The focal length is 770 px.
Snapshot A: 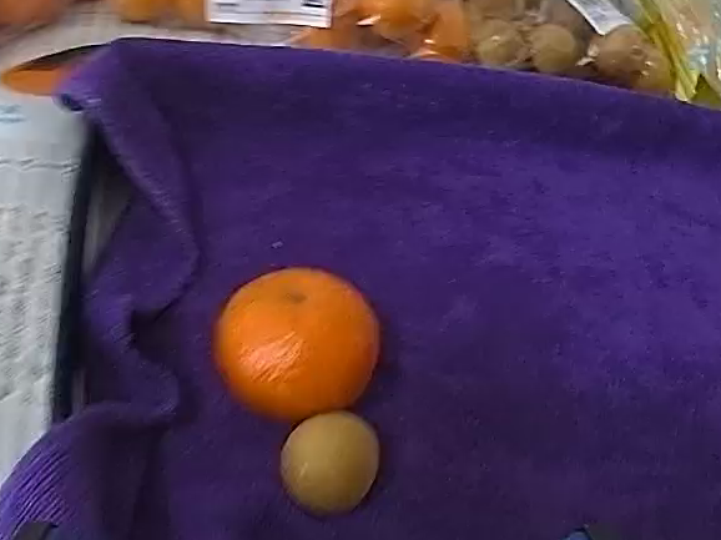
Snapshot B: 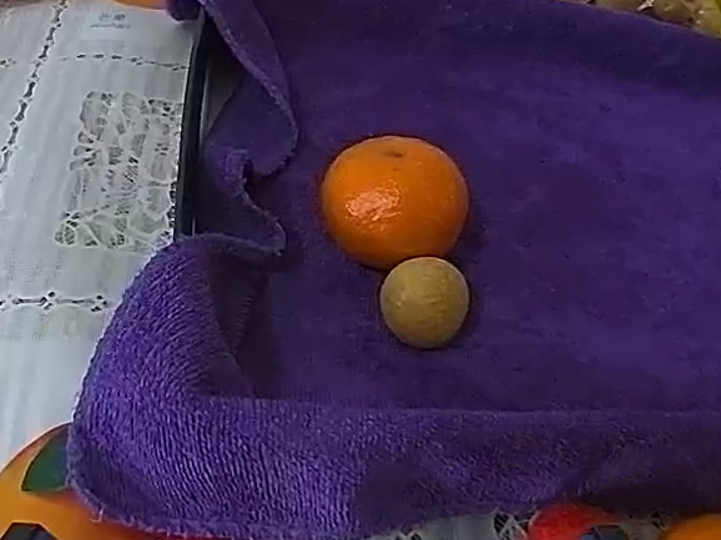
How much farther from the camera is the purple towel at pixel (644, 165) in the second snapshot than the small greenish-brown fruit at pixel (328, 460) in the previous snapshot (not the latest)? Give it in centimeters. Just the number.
10.2
